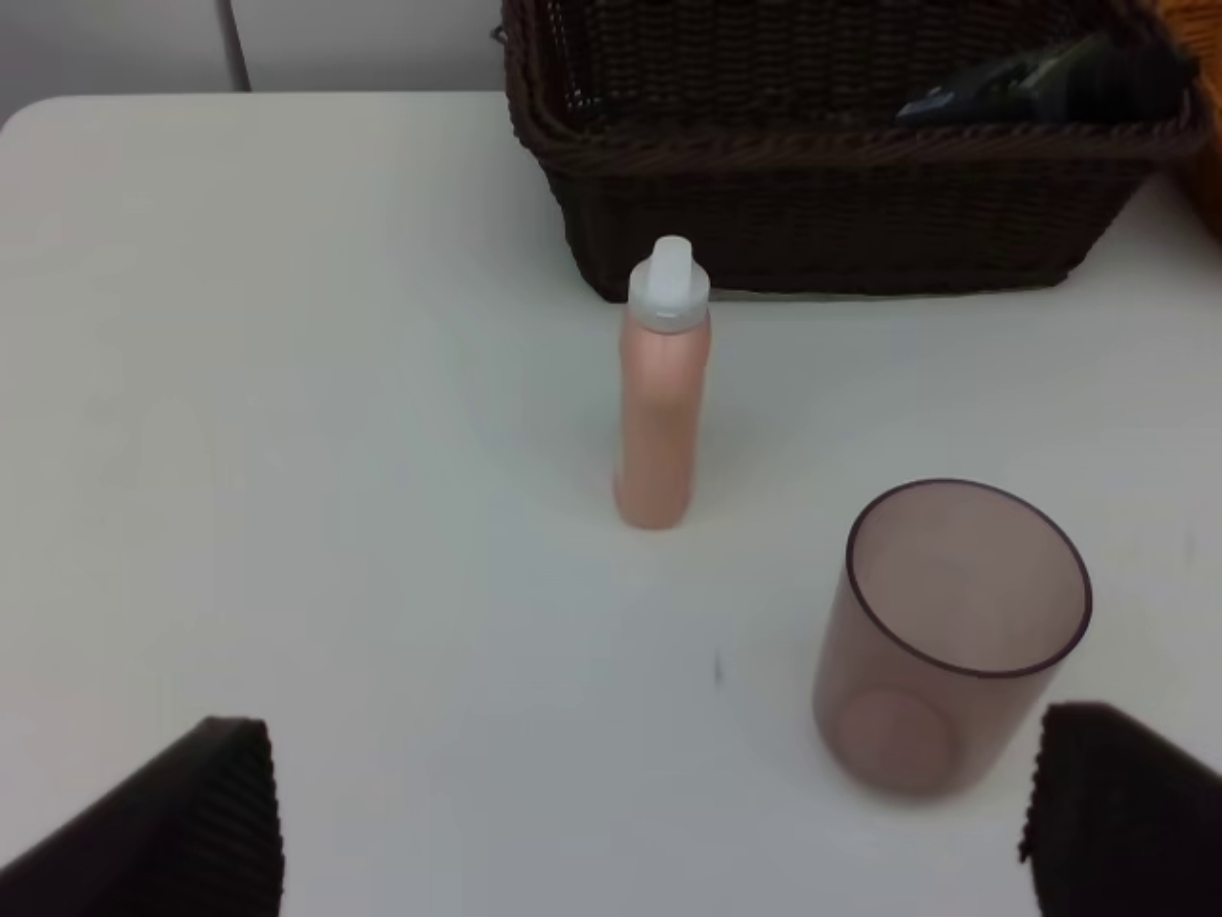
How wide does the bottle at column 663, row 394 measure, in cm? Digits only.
3

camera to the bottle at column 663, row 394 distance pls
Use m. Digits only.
0.41

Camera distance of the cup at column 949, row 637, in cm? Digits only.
40

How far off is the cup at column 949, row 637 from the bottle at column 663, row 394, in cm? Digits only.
13

